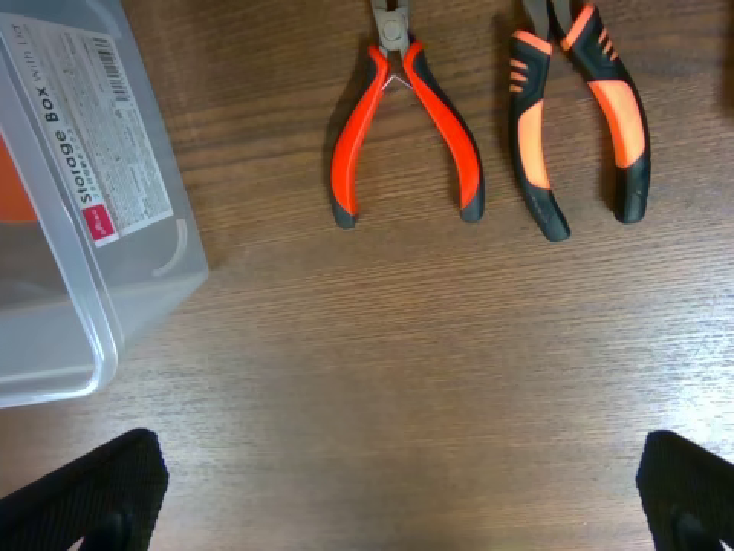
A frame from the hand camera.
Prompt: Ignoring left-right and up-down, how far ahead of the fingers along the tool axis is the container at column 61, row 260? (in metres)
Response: 0.083 m.

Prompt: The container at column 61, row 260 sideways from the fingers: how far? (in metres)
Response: 0.117 m left.

